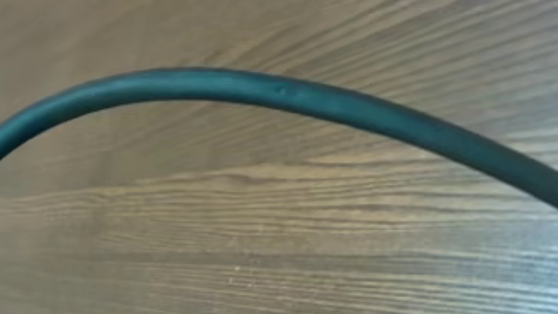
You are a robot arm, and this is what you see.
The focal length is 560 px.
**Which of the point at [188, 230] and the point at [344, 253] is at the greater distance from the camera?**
the point at [188, 230]

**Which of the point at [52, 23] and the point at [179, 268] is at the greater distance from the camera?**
the point at [52, 23]

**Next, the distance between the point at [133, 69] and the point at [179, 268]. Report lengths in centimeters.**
24.2 cm

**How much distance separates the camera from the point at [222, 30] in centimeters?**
53.1 cm

